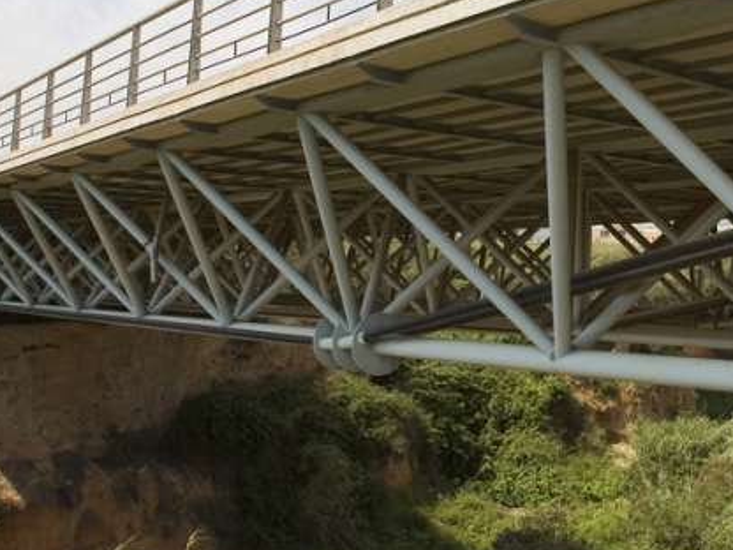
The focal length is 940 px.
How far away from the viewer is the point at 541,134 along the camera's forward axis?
860cm

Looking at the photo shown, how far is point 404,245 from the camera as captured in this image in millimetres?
13110

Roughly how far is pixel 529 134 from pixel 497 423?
21.1 meters

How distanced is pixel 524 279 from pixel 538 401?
15.9 meters

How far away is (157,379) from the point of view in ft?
80.2

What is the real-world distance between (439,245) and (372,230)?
19.5 ft

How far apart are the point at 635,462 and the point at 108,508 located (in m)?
13.9

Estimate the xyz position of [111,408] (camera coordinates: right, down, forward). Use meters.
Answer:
(-5.81, 3.10, 23.58)

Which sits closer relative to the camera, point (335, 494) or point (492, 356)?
point (492, 356)

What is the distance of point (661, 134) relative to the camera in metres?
4.50

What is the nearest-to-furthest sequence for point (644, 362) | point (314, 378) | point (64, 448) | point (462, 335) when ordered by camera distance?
1. point (644, 362)
2. point (64, 448)
3. point (314, 378)
4. point (462, 335)

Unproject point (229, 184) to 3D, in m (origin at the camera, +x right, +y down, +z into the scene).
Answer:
(-1.70, -1.19, 12.60)

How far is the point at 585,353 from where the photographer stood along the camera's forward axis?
18.6 ft

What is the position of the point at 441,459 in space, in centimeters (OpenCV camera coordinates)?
(228, 538, 2766)

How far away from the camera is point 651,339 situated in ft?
25.6

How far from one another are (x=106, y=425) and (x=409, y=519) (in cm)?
778

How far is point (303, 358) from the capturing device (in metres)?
28.0

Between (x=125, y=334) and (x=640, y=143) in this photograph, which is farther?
(x=125, y=334)

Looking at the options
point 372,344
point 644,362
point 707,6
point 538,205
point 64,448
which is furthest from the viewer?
point 64,448

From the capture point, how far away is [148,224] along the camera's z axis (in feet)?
57.2

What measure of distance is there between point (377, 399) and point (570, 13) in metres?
22.6

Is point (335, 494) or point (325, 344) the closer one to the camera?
point (325, 344)

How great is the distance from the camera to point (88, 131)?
10.5 m
